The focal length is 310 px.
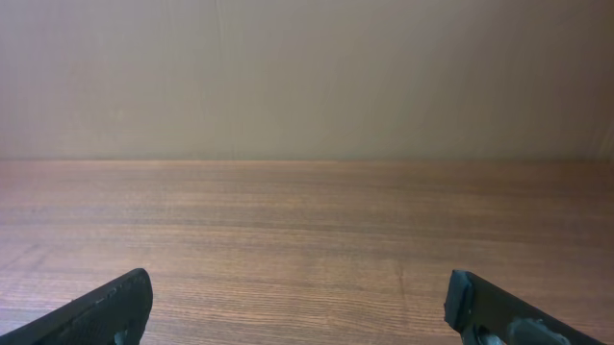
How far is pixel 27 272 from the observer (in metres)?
0.369

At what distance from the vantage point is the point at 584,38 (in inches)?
19.60

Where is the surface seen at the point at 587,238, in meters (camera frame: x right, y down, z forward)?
(0.347, 0.082, 0.386)

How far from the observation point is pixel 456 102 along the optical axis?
1.842 feet

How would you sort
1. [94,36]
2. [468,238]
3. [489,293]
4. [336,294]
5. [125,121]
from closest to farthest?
1. [489,293]
2. [336,294]
3. [468,238]
4. [94,36]
5. [125,121]

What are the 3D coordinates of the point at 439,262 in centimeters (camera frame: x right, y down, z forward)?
(15.2, 10.4, 36.0)

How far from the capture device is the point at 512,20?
0.495 meters

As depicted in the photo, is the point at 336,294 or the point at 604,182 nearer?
the point at 336,294

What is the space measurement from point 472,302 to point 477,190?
0.475m

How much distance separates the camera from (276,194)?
51.5cm

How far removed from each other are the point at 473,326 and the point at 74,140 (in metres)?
0.816

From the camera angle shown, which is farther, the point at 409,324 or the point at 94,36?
the point at 94,36

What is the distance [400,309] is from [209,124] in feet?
1.605

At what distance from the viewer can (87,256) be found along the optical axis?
39.3 centimetres

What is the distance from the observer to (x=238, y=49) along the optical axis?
552 millimetres

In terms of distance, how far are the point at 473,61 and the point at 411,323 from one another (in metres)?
0.446

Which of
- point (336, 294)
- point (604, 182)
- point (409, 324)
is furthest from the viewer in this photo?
point (604, 182)

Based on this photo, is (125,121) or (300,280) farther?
(125,121)

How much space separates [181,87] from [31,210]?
32.1cm

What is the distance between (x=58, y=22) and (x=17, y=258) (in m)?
0.428

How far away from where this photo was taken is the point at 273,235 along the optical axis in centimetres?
41.7

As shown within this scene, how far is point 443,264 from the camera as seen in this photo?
357mm

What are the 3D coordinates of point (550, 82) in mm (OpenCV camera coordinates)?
(415, -155, 532)
